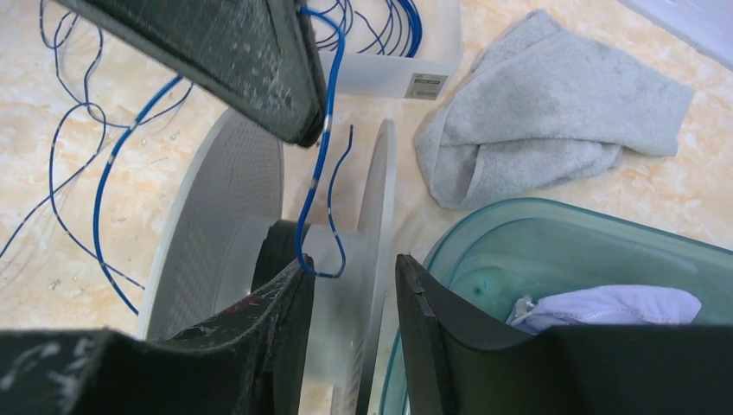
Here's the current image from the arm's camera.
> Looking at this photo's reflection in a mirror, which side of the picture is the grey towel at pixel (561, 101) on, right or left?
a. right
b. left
b. left
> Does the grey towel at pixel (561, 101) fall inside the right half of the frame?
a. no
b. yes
b. yes
